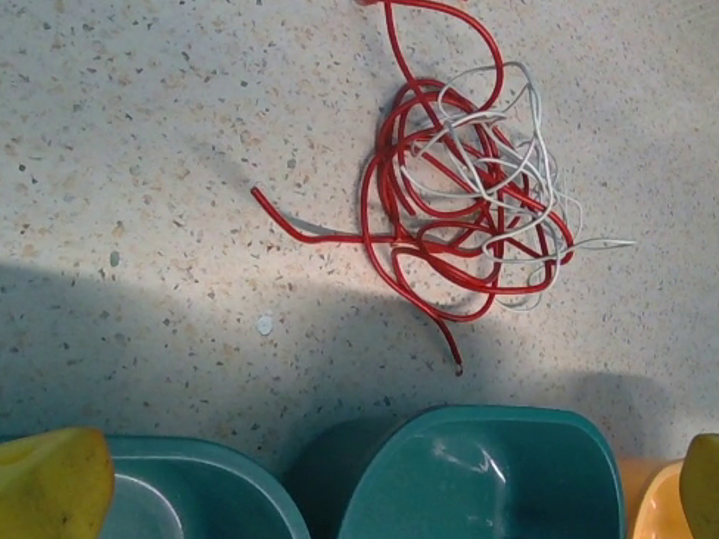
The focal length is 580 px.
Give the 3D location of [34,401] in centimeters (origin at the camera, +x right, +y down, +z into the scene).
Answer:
(-10.5, 4.2, 19.0)

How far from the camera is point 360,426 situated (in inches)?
9.07

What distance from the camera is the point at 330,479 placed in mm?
200

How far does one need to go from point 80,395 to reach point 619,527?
0.773 ft

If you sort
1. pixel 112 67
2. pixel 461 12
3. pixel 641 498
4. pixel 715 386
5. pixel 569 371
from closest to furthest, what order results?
pixel 112 67
pixel 641 498
pixel 461 12
pixel 569 371
pixel 715 386

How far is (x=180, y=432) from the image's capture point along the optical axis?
21.6 centimetres

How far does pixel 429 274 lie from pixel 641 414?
22.3 cm

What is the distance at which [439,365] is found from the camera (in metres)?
0.294

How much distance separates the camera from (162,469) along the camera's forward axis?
194 mm

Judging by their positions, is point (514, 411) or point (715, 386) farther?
point (715, 386)

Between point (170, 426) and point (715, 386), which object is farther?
point (715, 386)

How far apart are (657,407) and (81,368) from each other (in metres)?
0.390

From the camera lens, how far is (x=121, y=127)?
213mm

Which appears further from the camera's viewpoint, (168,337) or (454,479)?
(454,479)

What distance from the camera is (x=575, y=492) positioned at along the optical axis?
0.904 feet

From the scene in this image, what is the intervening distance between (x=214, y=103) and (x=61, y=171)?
0.214ft

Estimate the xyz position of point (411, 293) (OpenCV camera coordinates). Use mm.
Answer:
(26, 12, 283)

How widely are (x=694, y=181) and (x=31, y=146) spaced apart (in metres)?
0.508

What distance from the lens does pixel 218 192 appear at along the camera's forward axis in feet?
0.764

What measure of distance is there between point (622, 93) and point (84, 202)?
1.298 feet

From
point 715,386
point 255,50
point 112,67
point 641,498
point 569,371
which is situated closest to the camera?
point 112,67

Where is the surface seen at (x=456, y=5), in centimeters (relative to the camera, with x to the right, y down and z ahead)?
(5.7, -15.5, 32.9)

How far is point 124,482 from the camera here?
197 millimetres
